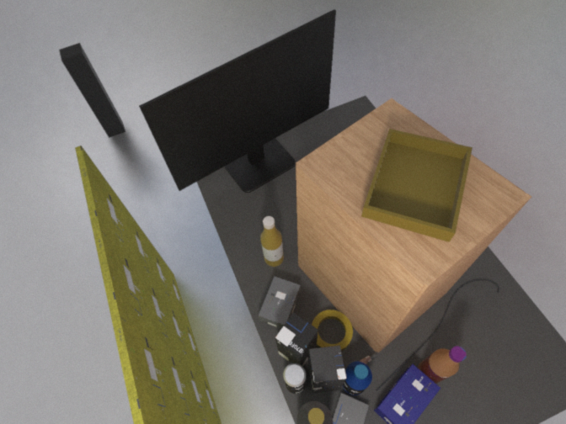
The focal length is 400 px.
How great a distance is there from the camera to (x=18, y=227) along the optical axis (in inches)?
91.31

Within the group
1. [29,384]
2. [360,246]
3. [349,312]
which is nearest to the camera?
[360,246]

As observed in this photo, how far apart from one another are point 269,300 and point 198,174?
1.515 feet

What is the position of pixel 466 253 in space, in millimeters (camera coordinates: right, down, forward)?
(306, 70, 698)

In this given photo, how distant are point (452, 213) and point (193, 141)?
737 mm

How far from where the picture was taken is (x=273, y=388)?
1.825 metres

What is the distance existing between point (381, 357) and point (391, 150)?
0.586m

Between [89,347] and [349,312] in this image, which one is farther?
[89,347]

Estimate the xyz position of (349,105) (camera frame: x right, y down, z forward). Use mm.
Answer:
(253, -410, 1573)

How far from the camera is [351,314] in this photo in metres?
1.083

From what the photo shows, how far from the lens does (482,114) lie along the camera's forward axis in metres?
2.597

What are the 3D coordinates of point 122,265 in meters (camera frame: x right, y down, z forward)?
(-0.464, 0.155, 1.145)

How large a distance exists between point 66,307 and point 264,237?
59.12 inches

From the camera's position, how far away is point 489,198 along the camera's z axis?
75.0 cm

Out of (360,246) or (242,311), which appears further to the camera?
(242,311)

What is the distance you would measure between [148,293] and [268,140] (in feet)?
2.155

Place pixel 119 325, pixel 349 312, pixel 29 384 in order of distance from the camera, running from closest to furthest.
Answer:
pixel 119 325, pixel 349 312, pixel 29 384

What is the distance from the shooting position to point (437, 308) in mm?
1160

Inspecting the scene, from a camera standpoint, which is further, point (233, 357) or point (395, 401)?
point (233, 357)

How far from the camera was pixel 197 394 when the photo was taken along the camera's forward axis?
4.861 ft

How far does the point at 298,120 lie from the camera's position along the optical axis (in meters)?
1.388

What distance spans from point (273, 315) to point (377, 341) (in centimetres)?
27.8

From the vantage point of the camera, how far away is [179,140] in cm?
112.7
